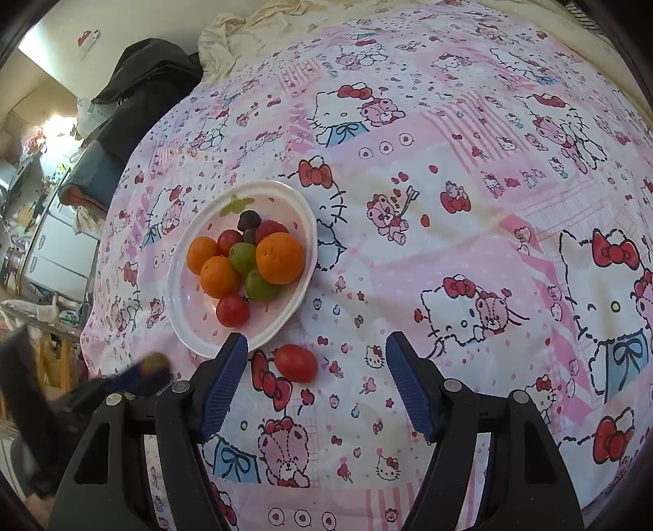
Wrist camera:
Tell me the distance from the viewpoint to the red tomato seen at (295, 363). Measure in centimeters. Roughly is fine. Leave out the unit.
18

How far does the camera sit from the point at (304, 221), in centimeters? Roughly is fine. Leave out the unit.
23

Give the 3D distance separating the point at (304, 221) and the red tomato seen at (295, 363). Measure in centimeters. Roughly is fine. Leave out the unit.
13

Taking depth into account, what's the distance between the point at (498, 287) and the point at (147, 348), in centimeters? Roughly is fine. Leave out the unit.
38

